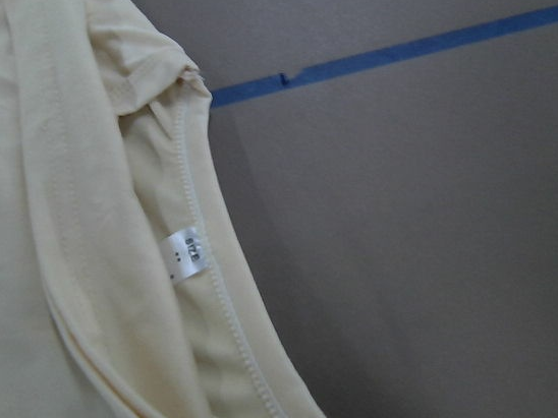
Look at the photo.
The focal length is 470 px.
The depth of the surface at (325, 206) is 221 millimetres.
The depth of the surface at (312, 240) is 216 millimetres.
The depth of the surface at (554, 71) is 245 millimetres.
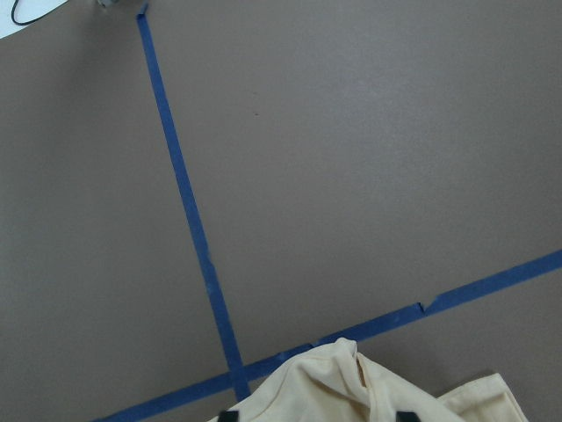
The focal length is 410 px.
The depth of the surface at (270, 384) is 234 millimetres.
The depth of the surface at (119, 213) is 327 millimetres.
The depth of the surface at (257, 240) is 296 millimetres.
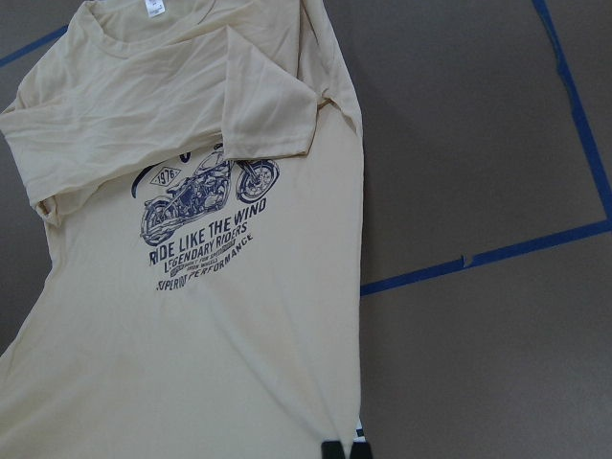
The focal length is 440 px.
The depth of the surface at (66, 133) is 517 millimetres.
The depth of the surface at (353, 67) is 437 millimetres.
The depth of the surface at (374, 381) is 423 millimetres.
